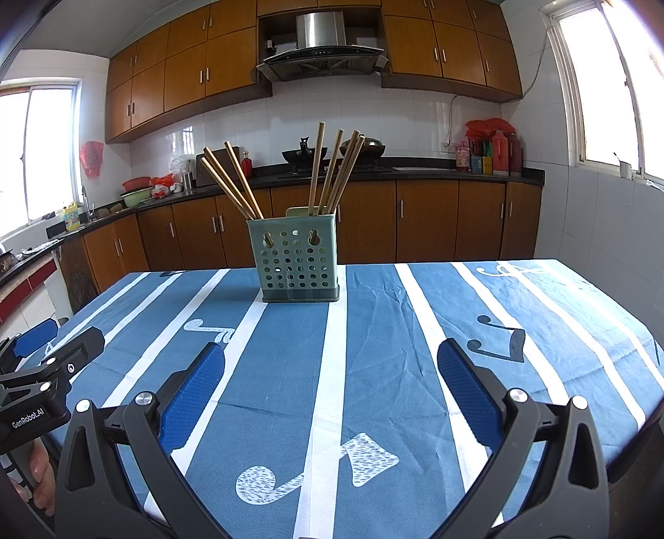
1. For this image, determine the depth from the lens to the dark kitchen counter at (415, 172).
1.503 m
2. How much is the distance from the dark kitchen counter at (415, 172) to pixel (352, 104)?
0.832 m
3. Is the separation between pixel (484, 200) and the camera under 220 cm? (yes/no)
yes
